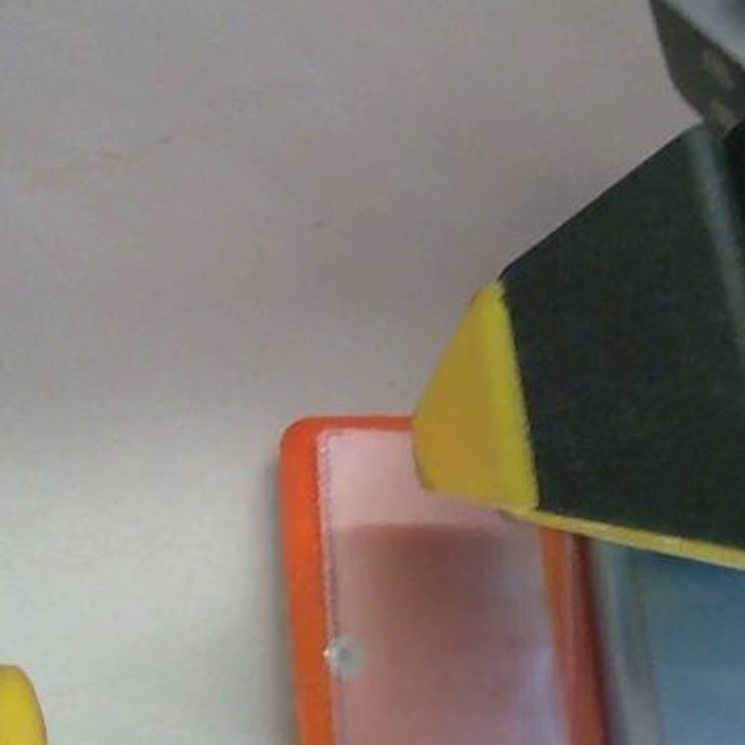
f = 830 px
<question>How far forward, along the gripper's axis, is the holder at pixel <306, 676> from the tips of the jaws?</question>
<answer>The holder at pixel <306, 676>: 5.7 centimetres.</answer>
<question>Could you tell me how far to the left or right the holder at pixel <306, 676> is from the fingers?</question>
<answer>That's 2.5 centimetres left.</answer>
